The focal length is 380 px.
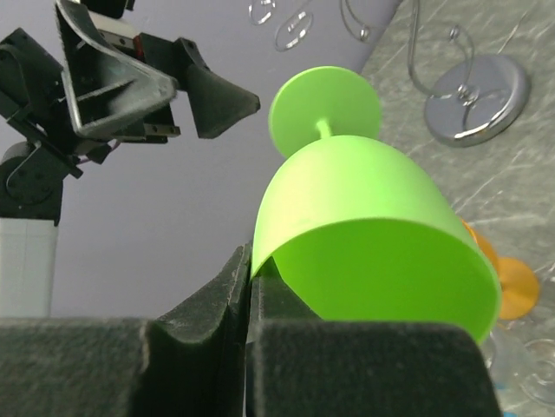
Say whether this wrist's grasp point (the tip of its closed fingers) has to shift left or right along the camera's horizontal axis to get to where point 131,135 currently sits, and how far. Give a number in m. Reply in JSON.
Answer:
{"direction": "left", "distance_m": 0.108}

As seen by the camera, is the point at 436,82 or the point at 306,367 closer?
the point at 306,367

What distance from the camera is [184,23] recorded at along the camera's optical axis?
25.29 inches

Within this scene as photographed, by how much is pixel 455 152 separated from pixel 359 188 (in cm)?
52.8

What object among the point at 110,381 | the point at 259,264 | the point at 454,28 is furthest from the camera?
the point at 454,28

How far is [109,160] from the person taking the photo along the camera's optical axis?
0.673 m

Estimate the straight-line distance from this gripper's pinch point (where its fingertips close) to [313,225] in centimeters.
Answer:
5.1

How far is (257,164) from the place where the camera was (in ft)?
2.686

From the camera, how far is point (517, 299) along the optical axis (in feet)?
1.456

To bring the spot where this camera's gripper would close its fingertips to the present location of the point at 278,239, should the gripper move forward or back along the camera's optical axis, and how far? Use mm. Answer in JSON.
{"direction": "back", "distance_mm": 40}

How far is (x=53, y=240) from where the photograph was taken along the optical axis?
377 mm

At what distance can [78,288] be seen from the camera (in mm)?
746

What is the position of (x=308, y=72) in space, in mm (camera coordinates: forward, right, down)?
(234, 19, -85)

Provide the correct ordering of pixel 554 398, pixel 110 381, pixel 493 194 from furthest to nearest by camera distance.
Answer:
pixel 493 194
pixel 554 398
pixel 110 381

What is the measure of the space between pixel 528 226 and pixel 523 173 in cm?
7.2

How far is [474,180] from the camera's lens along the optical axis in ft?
1.760

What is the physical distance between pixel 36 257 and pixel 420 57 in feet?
2.243

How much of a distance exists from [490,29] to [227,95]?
0.504 meters

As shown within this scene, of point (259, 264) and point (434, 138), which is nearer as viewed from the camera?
point (259, 264)

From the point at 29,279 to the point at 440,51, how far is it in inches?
27.78

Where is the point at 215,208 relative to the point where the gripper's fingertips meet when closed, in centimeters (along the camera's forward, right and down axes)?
(66.6, -12.5, -1.7)

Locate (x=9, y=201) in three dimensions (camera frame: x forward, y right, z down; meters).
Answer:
(0.344, -0.252, -0.006)

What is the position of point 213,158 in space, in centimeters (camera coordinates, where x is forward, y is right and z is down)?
(76.7, -13.1, -10.2)

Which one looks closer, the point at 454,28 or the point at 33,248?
the point at 33,248

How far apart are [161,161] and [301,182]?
639 mm

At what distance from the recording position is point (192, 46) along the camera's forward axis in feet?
1.212

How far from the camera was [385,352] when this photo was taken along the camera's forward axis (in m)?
0.032
